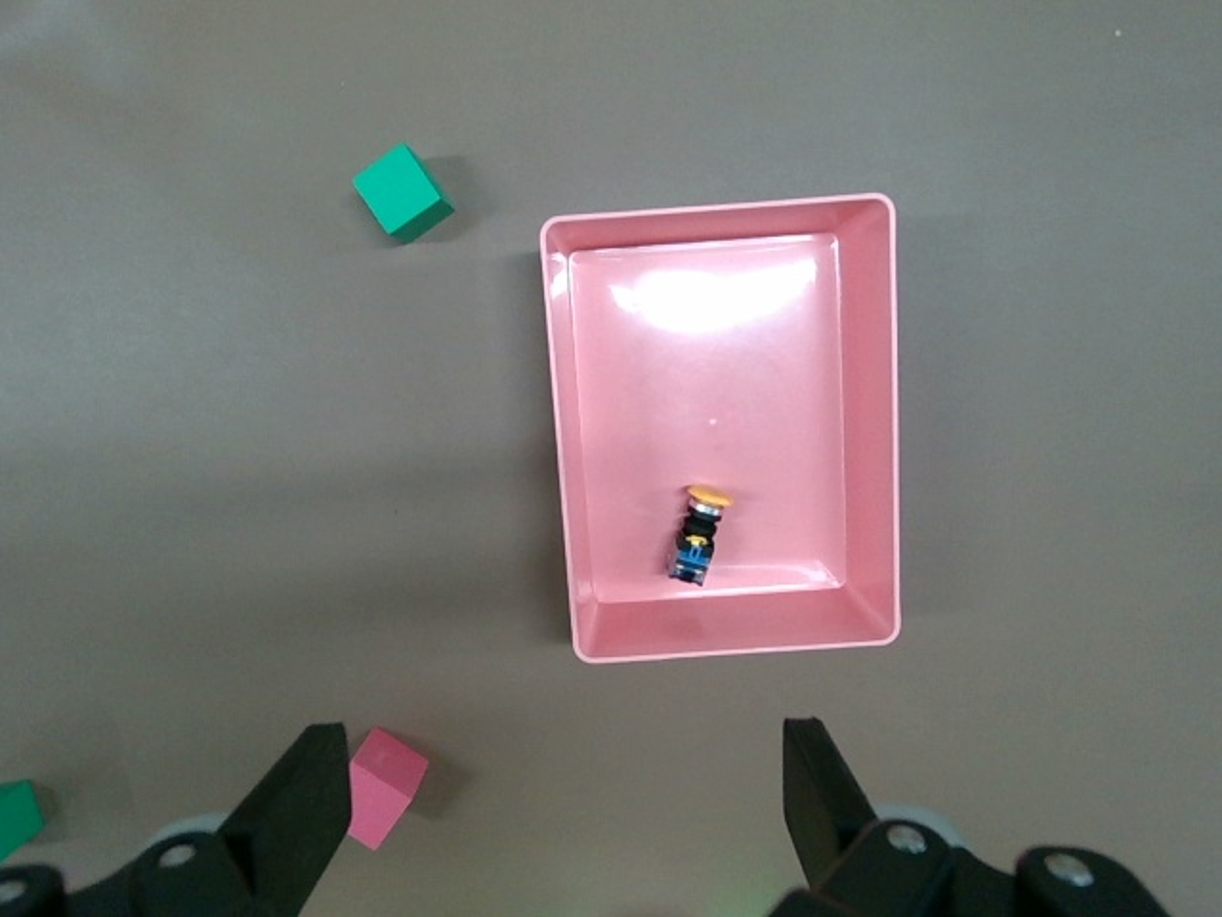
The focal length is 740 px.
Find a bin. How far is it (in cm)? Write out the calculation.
Position in the image: (569, 480)
Edge pixels: (716, 206), (745, 652)
Apparent span = √((745 − 716)² + (652 − 206)²) = 447 px
True span ≈ 32.4 cm
Depth = focal length × true span / apparent span = 740 × 32.4 / 447 = 53.6 cm
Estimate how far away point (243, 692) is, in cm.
66.6
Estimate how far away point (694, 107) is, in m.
0.579
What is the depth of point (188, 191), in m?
0.594
